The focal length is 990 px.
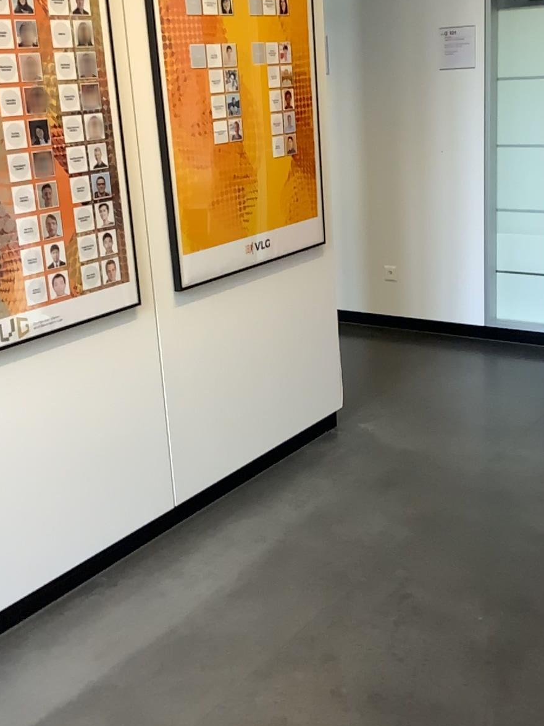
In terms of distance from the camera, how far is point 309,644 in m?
2.80

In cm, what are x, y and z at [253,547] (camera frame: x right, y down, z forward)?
(-6, 62, 336)

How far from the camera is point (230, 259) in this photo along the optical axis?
363 centimetres

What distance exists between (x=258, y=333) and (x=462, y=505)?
102 cm

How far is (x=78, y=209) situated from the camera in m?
2.98

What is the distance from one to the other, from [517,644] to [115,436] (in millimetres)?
1423

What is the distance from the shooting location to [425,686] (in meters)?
2.57

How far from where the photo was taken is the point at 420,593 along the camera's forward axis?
3007 millimetres

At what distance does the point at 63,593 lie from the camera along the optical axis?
3.13 meters

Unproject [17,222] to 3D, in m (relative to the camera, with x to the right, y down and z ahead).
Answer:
(-0.71, -0.39, 2.78)

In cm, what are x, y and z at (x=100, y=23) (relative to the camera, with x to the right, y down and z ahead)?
(-52, -102, 297)

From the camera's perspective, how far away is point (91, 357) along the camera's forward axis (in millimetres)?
3131

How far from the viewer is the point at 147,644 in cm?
286

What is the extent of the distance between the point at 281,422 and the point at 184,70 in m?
1.49

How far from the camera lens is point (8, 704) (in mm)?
2638
